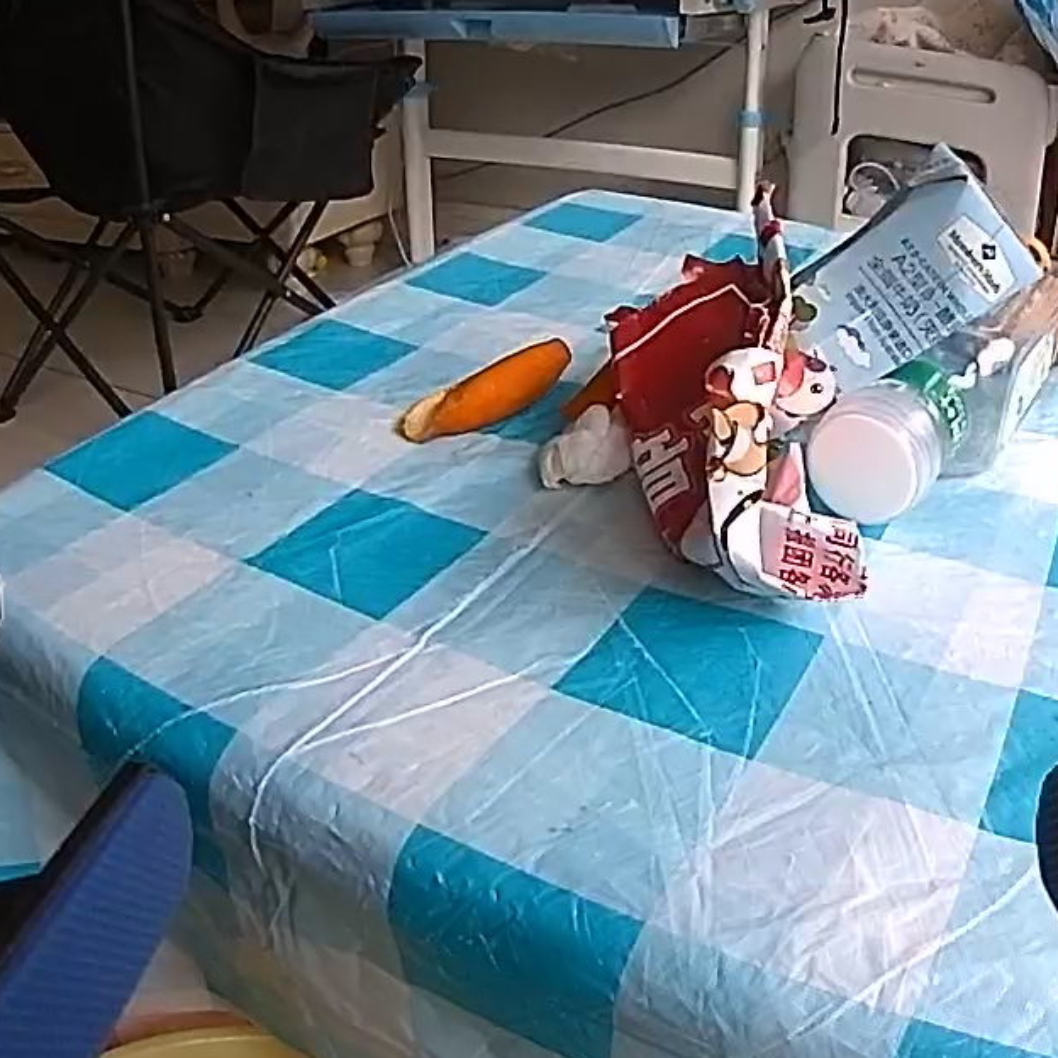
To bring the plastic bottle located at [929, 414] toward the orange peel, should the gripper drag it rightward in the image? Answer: no
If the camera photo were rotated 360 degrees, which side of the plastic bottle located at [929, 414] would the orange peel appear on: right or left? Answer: left
